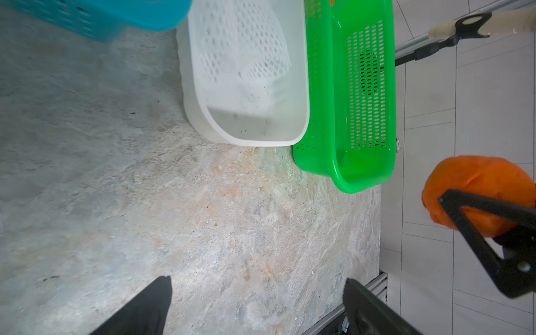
<question>where's the blue basket at (69,16) from the tool tip, lateral vertical and depth
Reply in plain English.</question>
<answer>Estimate: 129 millimeters to the left, 121 millimeters up and 97 millimeters forward.</answer>
<question>tool tip to the green basket at (345,149), distance please
Reply in plain English.</question>
<answer>About 422 millimeters from the green basket at (345,149).</answer>
